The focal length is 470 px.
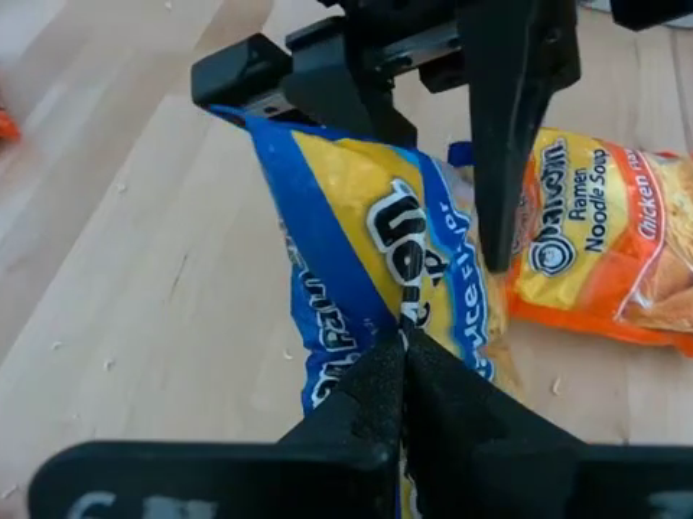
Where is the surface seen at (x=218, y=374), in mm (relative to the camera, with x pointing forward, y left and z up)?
(250, 68, -61)

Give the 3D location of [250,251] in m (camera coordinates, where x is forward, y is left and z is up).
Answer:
(0.288, 0.059, 0.005)

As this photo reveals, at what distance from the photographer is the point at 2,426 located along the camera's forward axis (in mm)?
240

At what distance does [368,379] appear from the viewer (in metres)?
0.08

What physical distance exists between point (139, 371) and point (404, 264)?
0.20 meters

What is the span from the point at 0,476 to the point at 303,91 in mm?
234

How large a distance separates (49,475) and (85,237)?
0.30 m

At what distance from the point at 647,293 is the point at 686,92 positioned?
213 mm

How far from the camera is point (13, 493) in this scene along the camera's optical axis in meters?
0.22

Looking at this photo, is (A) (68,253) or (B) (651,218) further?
(A) (68,253)

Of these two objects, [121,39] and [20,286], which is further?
[121,39]

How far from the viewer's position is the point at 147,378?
250 millimetres

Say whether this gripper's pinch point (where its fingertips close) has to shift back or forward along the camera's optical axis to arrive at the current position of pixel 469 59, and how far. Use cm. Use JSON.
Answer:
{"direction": "forward", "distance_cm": 3.6}

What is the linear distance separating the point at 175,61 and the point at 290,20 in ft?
0.34

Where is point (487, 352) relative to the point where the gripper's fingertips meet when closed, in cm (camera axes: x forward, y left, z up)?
(2.5, -2.9, -0.7)

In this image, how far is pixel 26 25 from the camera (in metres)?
0.41

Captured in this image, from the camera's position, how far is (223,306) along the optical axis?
271 mm

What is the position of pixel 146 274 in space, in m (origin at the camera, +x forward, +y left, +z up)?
(0.283, 0.121, -0.009)

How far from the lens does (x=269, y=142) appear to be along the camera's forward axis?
0.334 feet

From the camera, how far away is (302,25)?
399 mm

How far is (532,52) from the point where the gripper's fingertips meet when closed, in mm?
105

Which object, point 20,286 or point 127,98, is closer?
point 20,286

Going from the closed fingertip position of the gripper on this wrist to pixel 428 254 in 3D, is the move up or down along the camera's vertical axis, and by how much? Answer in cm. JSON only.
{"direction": "up", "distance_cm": 2.2}

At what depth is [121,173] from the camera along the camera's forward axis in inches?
12.72

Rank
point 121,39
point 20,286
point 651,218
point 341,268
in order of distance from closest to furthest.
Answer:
point 341,268
point 651,218
point 20,286
point 121,39

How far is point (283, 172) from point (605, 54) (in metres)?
0.37

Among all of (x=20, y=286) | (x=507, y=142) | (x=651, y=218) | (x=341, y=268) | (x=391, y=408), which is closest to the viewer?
(x=391, y=408)
